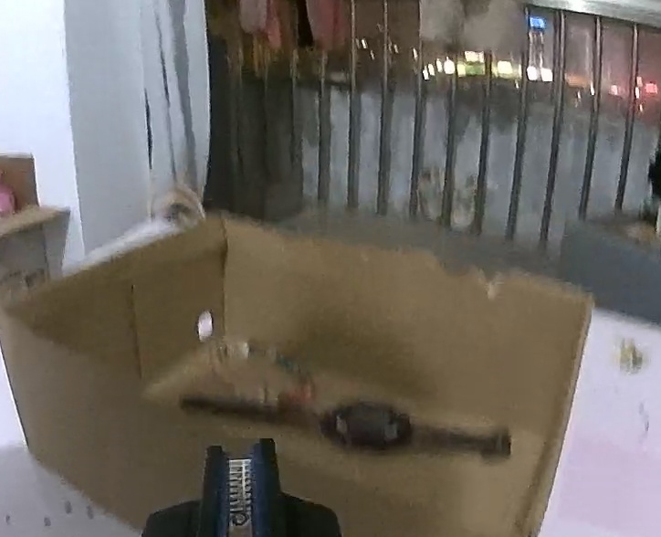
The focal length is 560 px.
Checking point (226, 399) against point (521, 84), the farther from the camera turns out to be point (521, 84).
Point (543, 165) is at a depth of 7.2 feet.
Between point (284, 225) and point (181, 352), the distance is 6.5 feet.
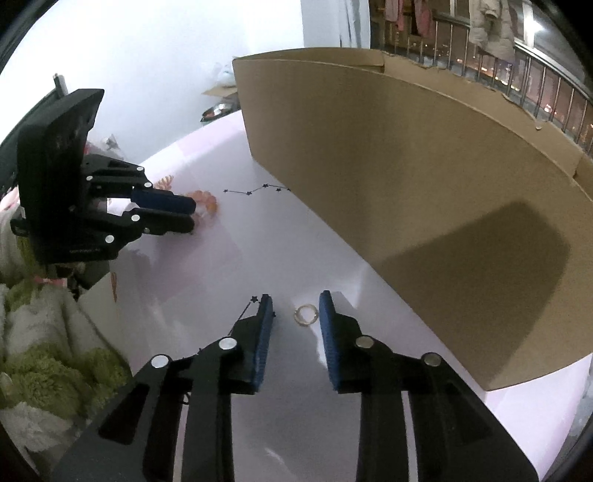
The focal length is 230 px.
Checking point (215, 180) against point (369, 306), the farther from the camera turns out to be point (215, 180).
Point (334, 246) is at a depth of 0.5 feet.
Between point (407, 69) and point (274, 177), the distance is 0.8 feet.
